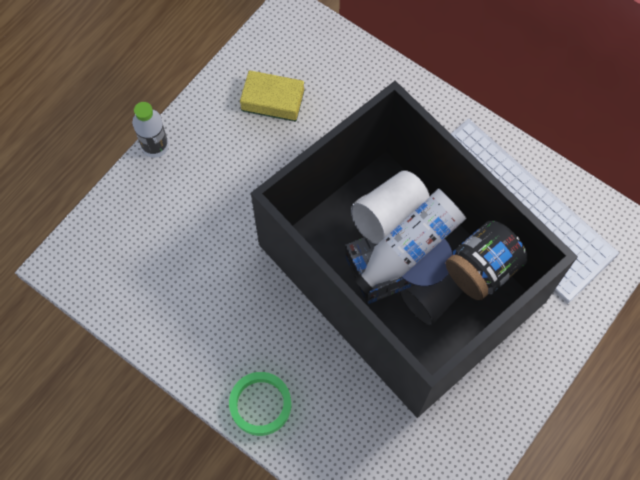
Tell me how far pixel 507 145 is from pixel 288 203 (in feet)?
1.430

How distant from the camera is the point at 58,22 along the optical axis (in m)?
2.670

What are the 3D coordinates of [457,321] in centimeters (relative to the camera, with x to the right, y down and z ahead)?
(23.0, 13.7, 164.3)

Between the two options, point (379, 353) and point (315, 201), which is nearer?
point (379, 353)

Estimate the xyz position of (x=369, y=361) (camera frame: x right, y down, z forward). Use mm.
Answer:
(80, 198, 1594)

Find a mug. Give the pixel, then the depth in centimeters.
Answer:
(388,206), 150.8 centimeters

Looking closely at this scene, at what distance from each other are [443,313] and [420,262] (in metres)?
0.145

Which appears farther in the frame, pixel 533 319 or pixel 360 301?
pixel 533 319

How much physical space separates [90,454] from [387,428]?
36.81 inches

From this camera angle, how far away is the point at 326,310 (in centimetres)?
160.3

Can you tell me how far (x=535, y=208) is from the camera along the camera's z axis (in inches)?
67.22

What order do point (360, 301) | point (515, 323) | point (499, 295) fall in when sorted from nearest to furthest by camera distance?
1. point (360, 301)
2. point (515, 323)
3. point (499, 295)

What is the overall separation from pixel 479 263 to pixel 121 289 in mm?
611

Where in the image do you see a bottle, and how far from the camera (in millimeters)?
(150,130), 1670 millimeters

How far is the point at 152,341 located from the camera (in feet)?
5.358

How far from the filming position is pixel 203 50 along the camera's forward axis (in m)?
2.638

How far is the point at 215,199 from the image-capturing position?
1728 mm

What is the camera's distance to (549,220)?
1.699 m

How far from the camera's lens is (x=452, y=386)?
5.249 ft
